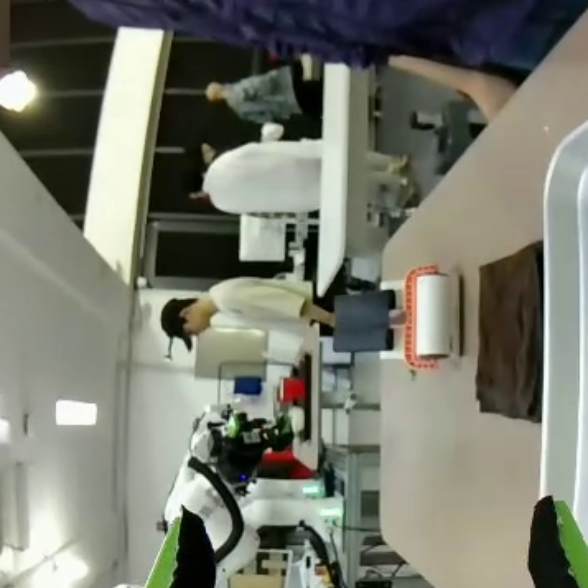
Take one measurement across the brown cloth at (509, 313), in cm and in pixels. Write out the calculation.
True span ≈ 16.8 cm
Opposite edges: (509, 256), (509, 417)
Span in pixels = 417 - 256 = 161 px
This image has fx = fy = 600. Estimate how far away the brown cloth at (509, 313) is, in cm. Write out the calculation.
Depth = focal length × true span / span in pixels = 600 × 16.8 / 161 = 62.6 cm
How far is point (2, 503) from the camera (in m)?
3.02
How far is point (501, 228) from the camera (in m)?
0.65
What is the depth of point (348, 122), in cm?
207.3
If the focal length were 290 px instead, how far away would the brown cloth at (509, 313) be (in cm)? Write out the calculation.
Depth = focal length × true span / span in pixels = 290 × 16.8 / 161 = 30.3 cm
